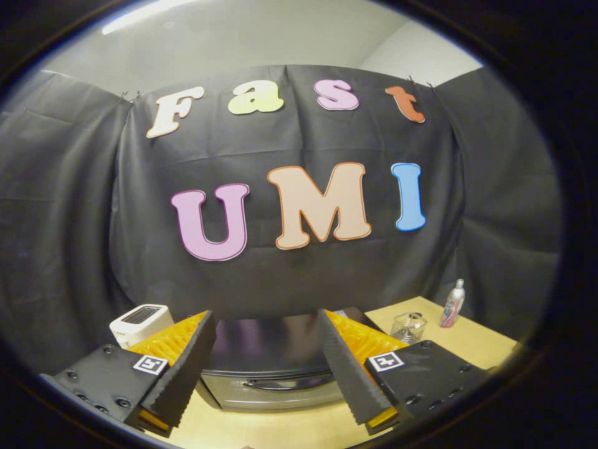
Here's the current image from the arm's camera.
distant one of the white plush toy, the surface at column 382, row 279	not in view
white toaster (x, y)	column 139, row 321
